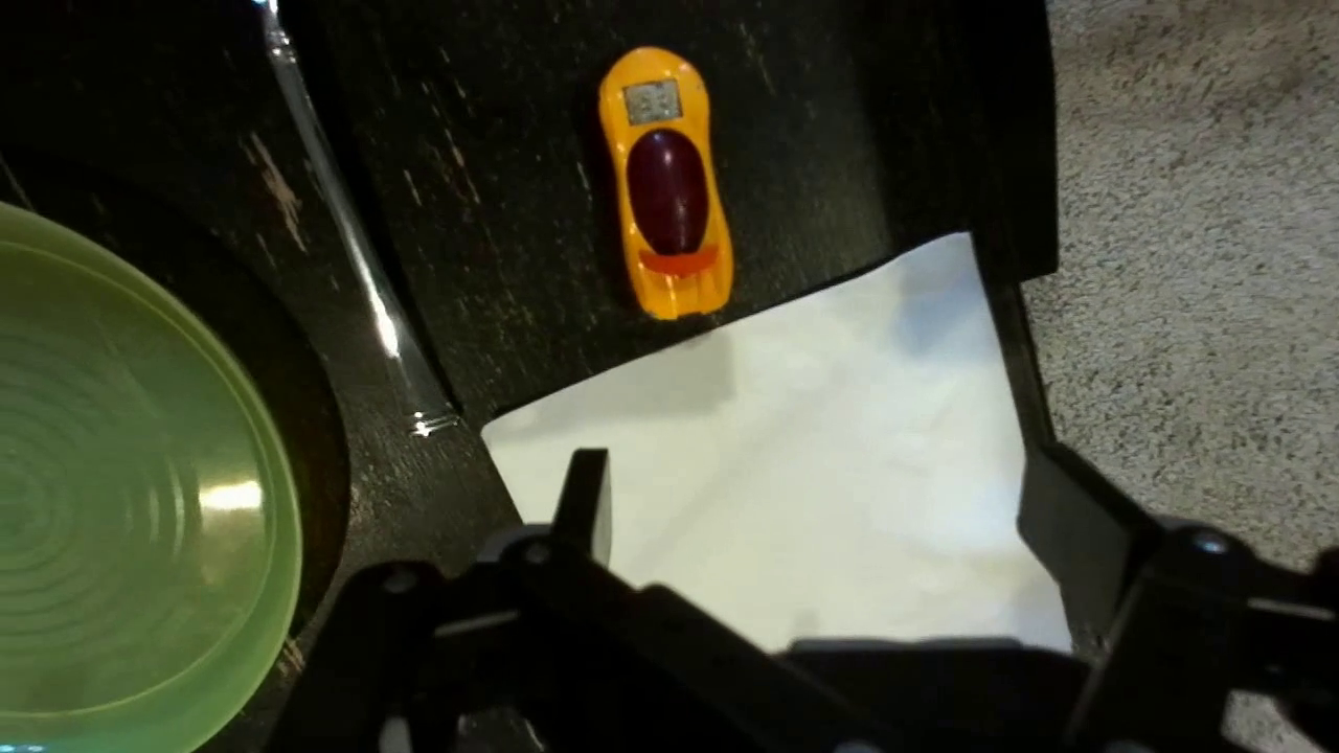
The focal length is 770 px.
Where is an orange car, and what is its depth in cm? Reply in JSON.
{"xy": [668, 188], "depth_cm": 20.8}
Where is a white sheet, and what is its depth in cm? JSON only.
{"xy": [826, 461], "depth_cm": 25.4}
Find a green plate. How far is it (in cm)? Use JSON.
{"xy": [85, 471], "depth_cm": 22.9}
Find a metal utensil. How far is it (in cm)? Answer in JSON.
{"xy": [360, 251], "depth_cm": 22.2}
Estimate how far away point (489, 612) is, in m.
0.112
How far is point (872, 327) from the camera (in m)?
0.244
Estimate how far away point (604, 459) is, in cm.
15.0
